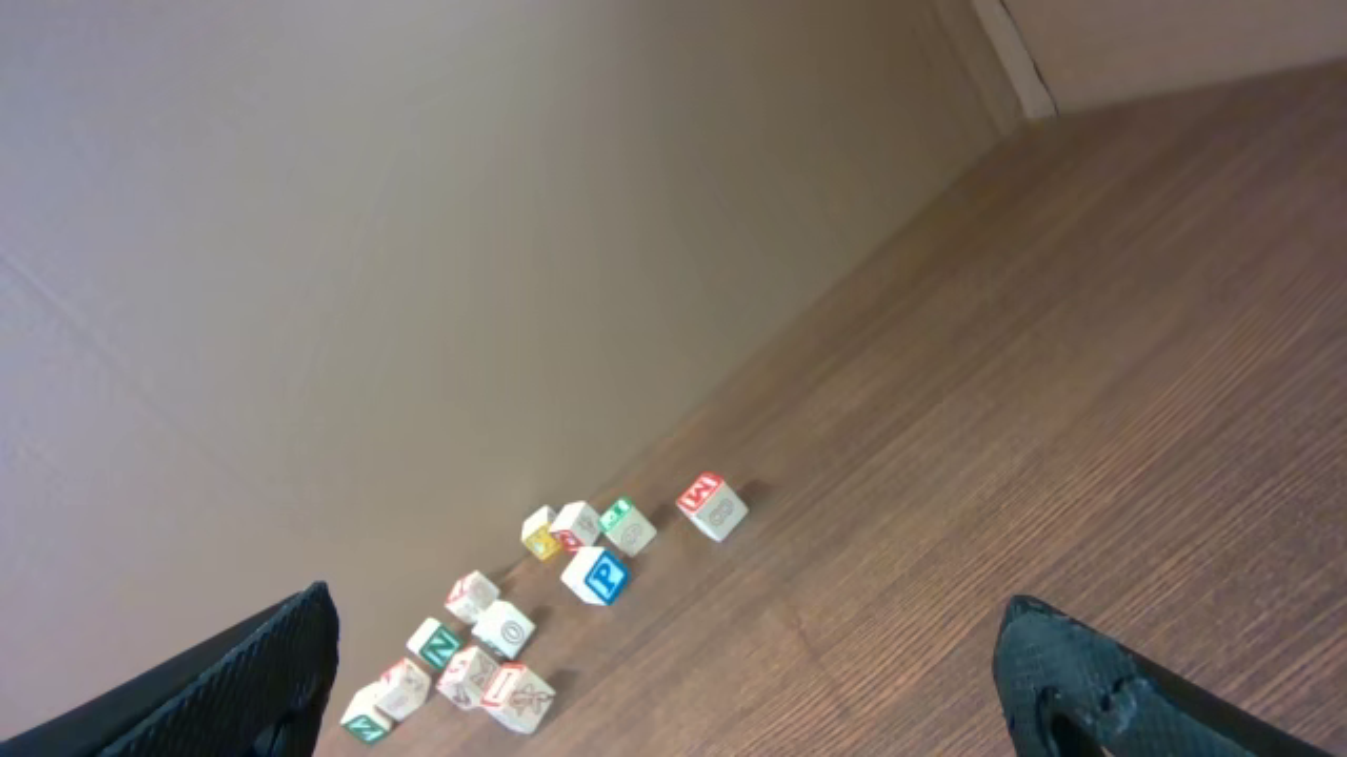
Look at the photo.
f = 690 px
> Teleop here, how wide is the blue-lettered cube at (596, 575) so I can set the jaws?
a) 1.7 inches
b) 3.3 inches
a) 1.7 inches
